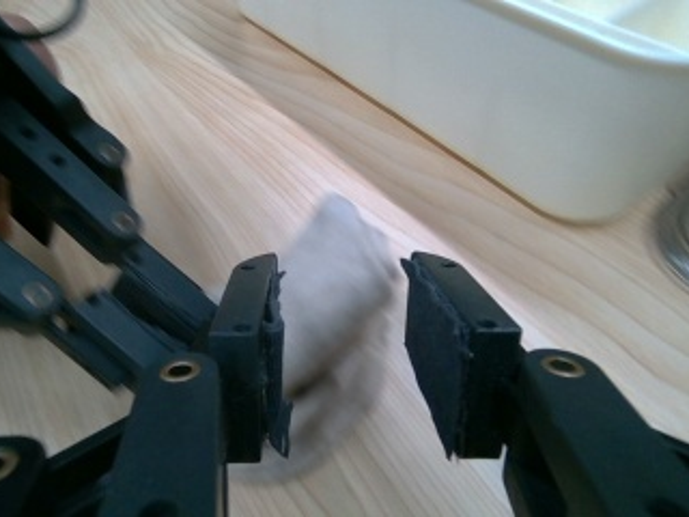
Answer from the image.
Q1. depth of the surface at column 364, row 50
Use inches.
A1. 9.2

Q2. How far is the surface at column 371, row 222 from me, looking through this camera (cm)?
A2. 20.4

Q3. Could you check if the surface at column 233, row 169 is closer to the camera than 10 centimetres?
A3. No

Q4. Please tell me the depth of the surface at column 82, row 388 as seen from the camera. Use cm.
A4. 15.7

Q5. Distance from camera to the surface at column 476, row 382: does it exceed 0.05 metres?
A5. Yes

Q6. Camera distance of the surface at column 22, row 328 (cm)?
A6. 10.5

